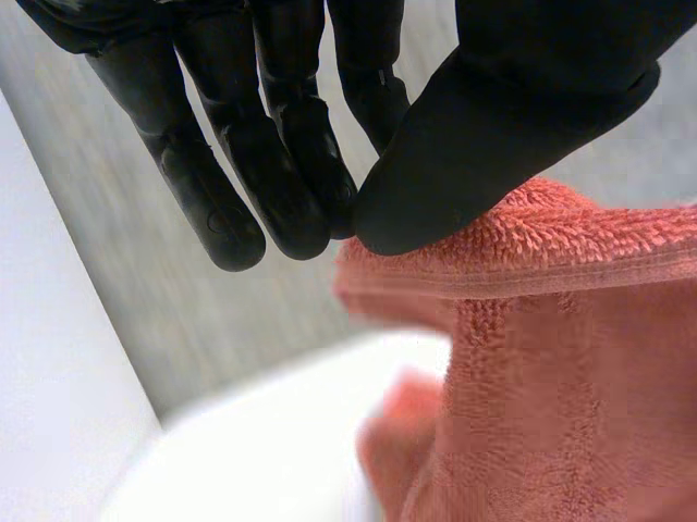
1. Depth of point (257, 505) from the viewer?
[A] 62 centimeters
[B] 38 centimeters
B
2. What's the straight distance from point (173, 300) over to point (308, 415)?
[A] 20 centimeters
[B] 30 centimeters
B
3. Camera distance of point (308, 415)?
[A] 136 centimeters
[B] 51 centimeters
[C] 83 centimeters
B
4. From where the camera sits, does point (28, 405) lie nearer than point (130, 371)?
[A] Yes
[B] No
A
5. What is the distance between the camera and point (173, 300)?
[A] 112 centimeters
[B] 67 centimeters
B
6. I want to know how far point (331, 438) is from the camera.
[A] 44 centimeters
[B] 94 centimeters
A
7. distance from camera to point (135, 501)?
[A] 47 centimeters
[B] 81 centimeters
[C] 138 centimeters
A
8. I need the actual distance from point (28, 405) to point (130, 371), not the on-screen one.
[A] 32 centimeters
[B] 14 centimeters
[C] 21 centimeters
[D] 49 centimeters
C
